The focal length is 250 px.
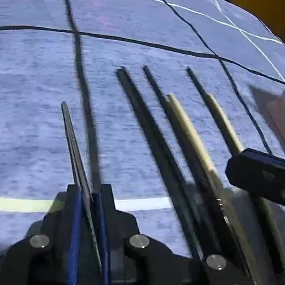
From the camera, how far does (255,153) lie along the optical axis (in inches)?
5.37

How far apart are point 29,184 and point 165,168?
0.083 metres

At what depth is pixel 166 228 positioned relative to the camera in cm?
13.5

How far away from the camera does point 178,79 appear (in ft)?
0.736

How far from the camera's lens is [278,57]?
421mm

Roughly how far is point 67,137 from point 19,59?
0.258ft

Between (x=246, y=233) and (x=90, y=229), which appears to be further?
(x=246, y=233)

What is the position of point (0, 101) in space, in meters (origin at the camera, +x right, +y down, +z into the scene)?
(-0.088, -0.025, 0.137)

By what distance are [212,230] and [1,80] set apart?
16.9 cm

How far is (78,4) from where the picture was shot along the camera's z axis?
0.256 metres

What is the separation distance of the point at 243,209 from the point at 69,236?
0.128m

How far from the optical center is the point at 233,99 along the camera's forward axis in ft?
0.791

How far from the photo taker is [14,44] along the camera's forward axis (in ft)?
0.566

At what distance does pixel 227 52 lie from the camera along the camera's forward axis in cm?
31.1

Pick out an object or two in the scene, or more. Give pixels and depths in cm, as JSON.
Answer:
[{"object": "metal chopstick", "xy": [75, 145], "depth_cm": 14.3}, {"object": "black chopsticks", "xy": [148, 125], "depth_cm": 17.6}]

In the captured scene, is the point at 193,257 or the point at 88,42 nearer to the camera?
the point at 193,257

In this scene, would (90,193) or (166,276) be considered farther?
(90,193)

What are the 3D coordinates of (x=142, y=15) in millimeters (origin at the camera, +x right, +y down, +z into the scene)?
(6, -160, 290)
